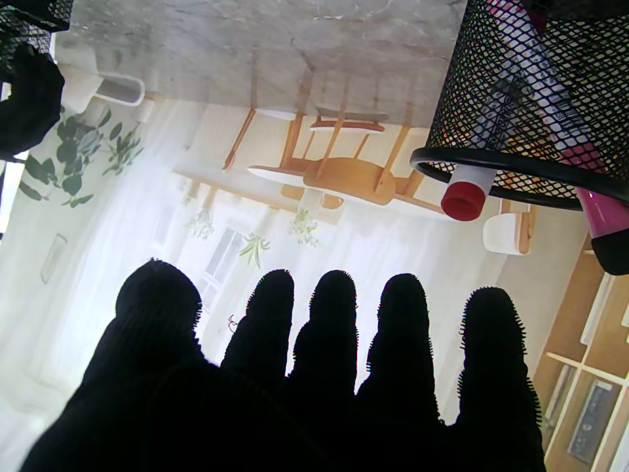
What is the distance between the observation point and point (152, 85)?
778 mm

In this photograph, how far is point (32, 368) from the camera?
0.94m

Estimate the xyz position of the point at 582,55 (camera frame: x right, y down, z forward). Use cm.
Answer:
(10.1, -6.8, 13.3)

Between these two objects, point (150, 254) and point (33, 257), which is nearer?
point (150, 254)

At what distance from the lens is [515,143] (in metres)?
0.13

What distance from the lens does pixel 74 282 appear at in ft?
3.09

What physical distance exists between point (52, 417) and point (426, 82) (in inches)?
41.38

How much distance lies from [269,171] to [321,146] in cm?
11.7

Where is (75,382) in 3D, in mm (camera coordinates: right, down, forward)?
(-553, 338, 822)

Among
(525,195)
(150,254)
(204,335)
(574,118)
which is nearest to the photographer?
(574,118)

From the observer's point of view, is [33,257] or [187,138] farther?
[33,257]

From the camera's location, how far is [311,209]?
22.32 inches

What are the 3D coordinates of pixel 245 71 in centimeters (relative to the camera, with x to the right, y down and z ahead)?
(-8.9, -21.3, 46.6)

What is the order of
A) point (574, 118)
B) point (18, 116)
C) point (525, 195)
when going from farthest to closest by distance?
point (18, 116) > point (525, 195) > point (574, 118)

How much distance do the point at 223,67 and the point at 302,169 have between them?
0.20m

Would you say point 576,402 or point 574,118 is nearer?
point 574,118

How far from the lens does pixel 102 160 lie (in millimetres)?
1038

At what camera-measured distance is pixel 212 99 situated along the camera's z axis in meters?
0.76

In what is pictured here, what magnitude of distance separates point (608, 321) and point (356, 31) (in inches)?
13.74

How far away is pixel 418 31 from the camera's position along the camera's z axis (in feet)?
0.80

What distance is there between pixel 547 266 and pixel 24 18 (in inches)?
22.06

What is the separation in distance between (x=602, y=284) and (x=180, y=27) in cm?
49.2

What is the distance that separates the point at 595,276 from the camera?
0.35 metres
